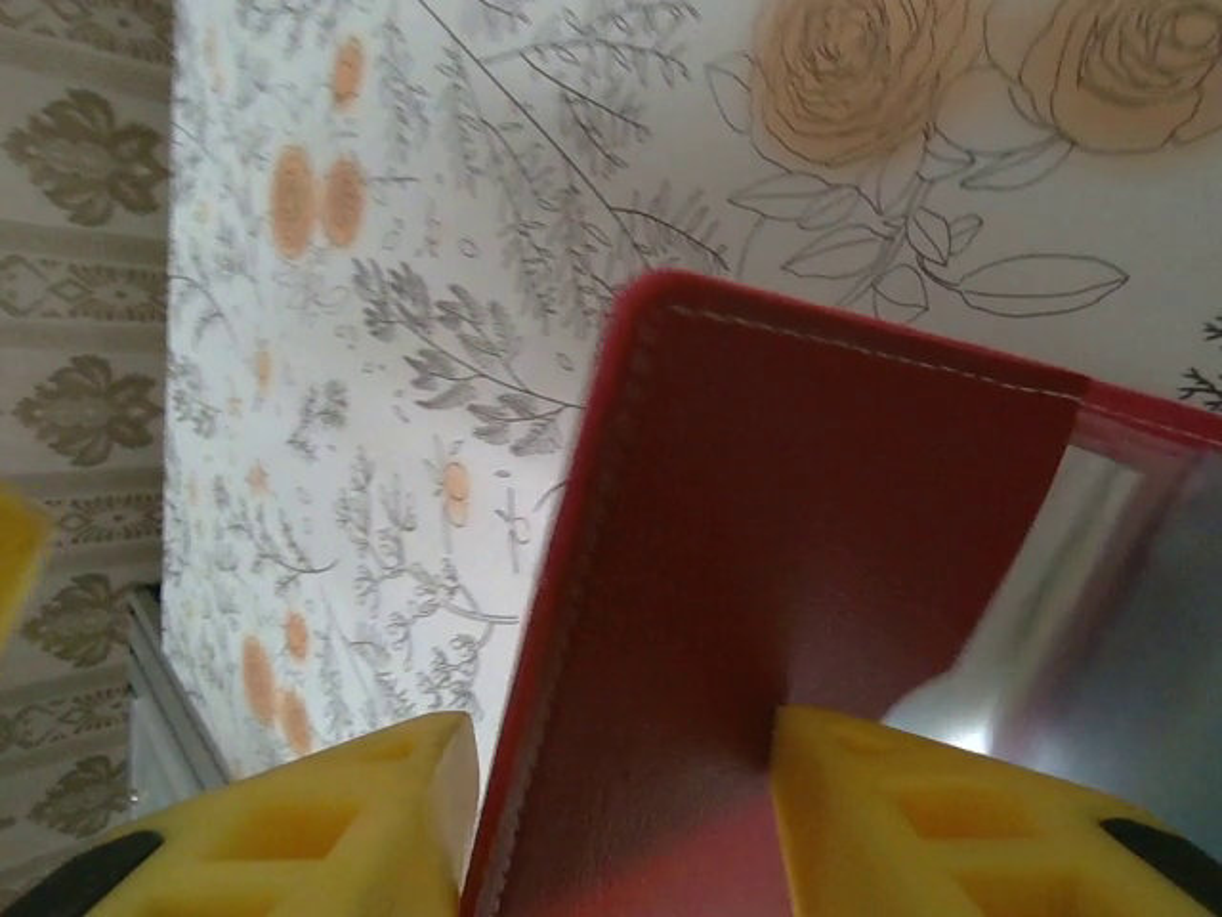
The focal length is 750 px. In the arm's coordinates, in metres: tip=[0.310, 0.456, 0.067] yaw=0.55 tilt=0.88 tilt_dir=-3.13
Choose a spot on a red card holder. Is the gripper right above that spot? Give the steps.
Red card holder: at (804, 491)
Where the gripper would land: (626, 742)
Offset right in the image ≈ 0.023 m
Offset up in the image ≈ 0.032 m
Image right, in the arm's axes = (cos(yaw), sin(yaw)) = (cos(0.55), sin(0.55)) = (0.853, 0.523)
Image up, in the arm's axes = (-sin(yaw), cos(yaw)) = (-0.523, 0.853)
Move = offset right * image right + offset up * image up = 0.023 * (0.853, 0.523) + 0.032 * (-0.523, 0.853) = (0.003, 0.039) m
Target = tip + move = (0.310, 0.456) + (0.003, 0.039) = (0.313, 0.495) m
Distance to move = sqrt(0.003^2 + 0.039^2) = 0.039 m
Lined up (within 0.02 m)? 0.039 >= 0.02, so no
